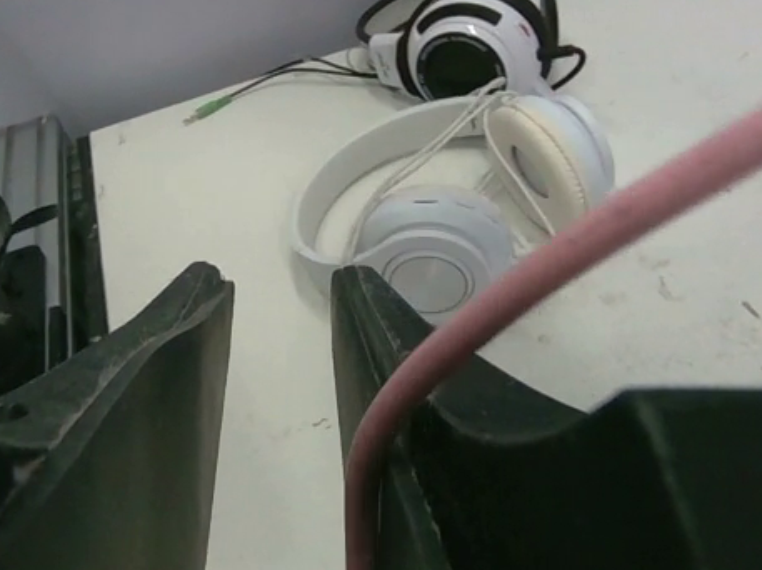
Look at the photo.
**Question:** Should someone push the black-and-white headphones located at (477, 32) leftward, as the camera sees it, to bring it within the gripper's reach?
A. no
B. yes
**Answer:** B

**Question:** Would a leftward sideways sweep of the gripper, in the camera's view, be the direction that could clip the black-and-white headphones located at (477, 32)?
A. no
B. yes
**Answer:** A

